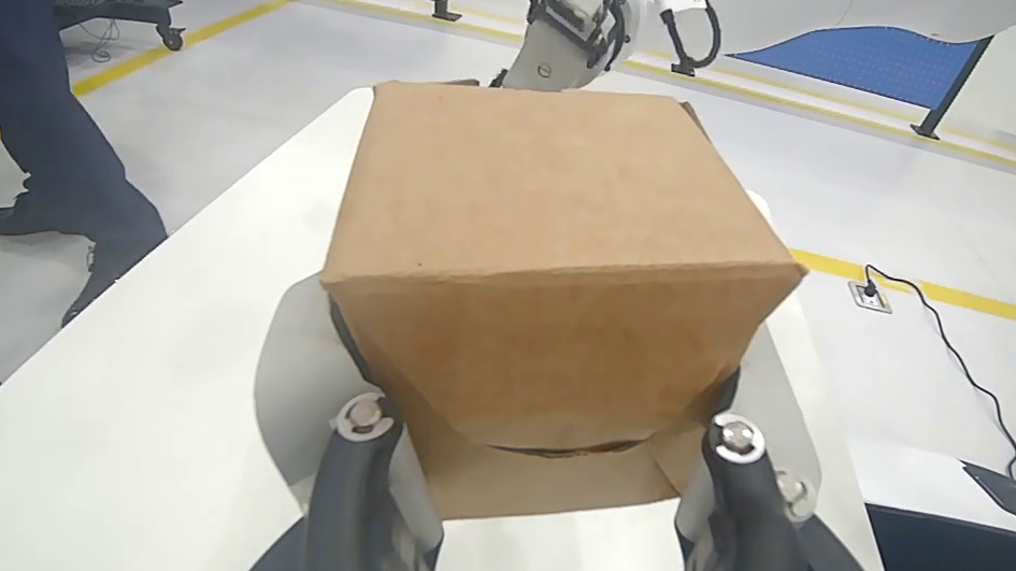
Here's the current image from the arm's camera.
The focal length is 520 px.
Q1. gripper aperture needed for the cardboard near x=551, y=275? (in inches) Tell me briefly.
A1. Best guess: 2.9 in.

